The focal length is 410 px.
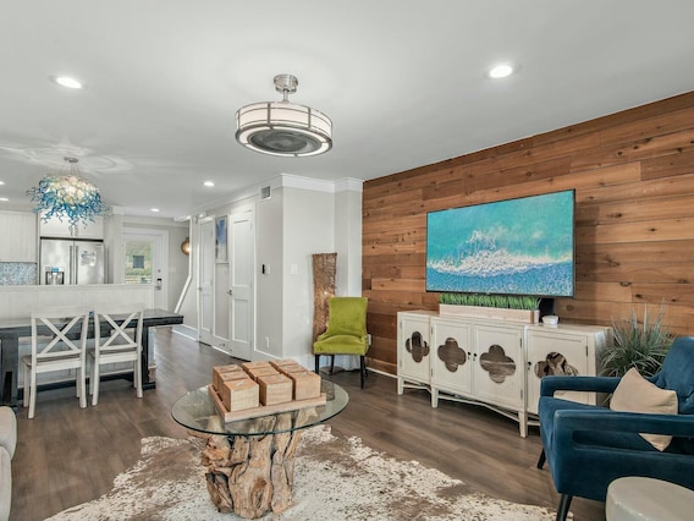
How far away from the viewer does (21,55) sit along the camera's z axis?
232cm

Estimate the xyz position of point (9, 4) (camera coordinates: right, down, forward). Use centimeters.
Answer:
(-152, -115, 188)

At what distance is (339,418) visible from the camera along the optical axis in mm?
3487

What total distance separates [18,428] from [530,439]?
4.08 meters

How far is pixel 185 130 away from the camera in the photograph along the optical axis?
3505 millimetres

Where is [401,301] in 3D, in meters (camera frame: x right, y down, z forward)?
(0.65, 0.49, 4.79)

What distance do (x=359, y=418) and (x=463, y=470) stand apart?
1116 millimetres

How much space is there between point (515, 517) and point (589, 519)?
0.41m

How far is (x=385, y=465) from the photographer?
8.65 ft

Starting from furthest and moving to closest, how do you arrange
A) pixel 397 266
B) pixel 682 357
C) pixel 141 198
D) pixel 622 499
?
pixel 141 198
pixel 397 266
pixel 682 357
pixel 622 499

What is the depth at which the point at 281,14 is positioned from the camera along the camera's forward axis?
1911mm

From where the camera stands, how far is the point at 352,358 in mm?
5286

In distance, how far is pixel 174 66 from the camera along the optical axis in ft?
7.95

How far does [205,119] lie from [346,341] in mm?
2636

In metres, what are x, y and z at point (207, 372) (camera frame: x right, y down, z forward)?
(-1.77, 1.42, 5.22)

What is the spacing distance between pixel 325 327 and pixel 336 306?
16.4 inches

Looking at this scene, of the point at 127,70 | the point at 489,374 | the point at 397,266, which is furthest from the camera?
the point at 397,266

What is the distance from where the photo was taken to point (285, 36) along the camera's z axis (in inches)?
82.2

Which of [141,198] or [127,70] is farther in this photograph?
[141,198]

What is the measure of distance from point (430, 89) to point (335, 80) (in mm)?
643

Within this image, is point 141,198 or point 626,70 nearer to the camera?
point 626,70

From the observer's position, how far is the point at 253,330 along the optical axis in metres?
5.70

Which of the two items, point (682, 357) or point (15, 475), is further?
point (15, 475)
